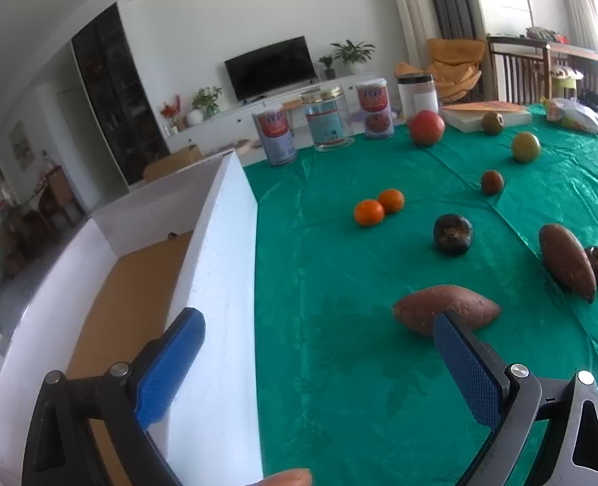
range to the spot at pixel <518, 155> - 0.31 m
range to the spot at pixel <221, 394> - 0.15 m
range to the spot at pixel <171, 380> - 0.08 m
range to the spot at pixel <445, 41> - 1.70 m
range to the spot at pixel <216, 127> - 2.65 m
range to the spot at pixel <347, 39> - 2.27 m
